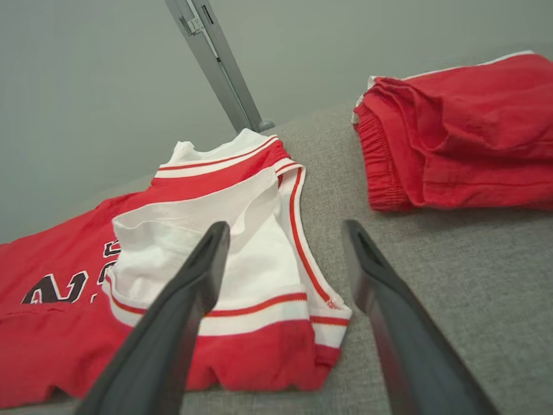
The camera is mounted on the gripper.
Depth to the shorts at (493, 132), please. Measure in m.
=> 0.130 metres
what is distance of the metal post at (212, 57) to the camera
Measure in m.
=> 0.579 metres
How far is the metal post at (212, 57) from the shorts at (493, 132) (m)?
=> 0.576 metres
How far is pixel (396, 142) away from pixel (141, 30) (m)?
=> 0.594 metres
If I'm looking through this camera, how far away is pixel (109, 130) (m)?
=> 0.674 metres
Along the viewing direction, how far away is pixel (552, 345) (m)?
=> 0.109 metres
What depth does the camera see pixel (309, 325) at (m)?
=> 0.126 metres
